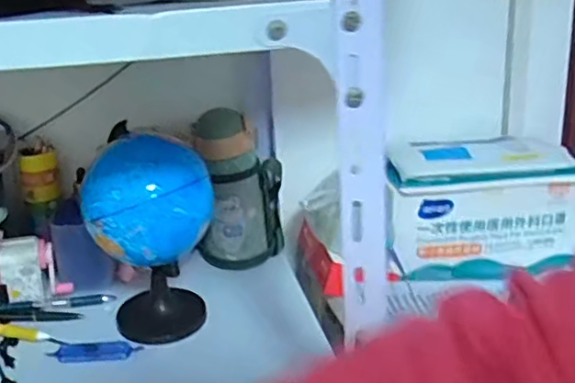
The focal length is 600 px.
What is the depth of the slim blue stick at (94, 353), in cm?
61.4
